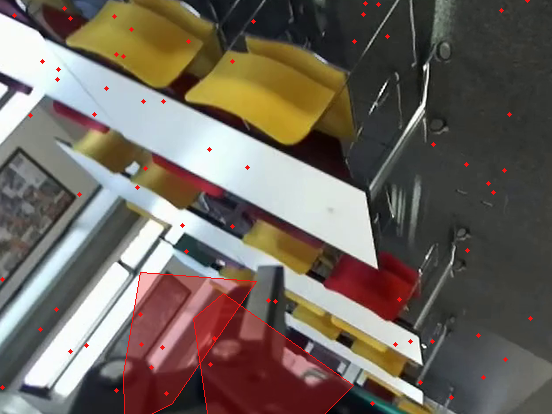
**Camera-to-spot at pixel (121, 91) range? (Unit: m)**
About 2.60 m.

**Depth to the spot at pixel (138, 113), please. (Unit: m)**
About 2.72 m.

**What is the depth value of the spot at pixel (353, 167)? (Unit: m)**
About 3.63 m.

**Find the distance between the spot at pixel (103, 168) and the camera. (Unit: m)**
About 4.37 m.

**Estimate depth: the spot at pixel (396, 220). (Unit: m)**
About 4.10 m.

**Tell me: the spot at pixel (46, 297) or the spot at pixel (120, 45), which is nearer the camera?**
The spot at pixel (120, 45).

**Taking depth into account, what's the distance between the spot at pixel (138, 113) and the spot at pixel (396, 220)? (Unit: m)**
About 2.06 m.

